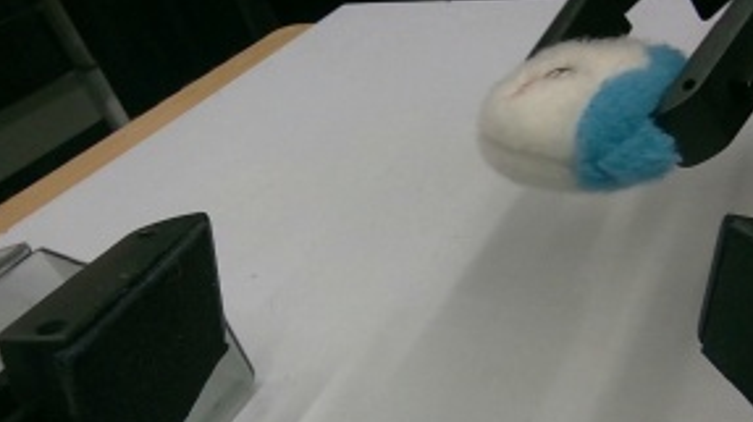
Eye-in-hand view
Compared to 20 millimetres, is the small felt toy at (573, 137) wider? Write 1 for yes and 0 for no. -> 1
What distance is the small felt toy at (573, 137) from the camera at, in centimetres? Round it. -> 14 centimetres
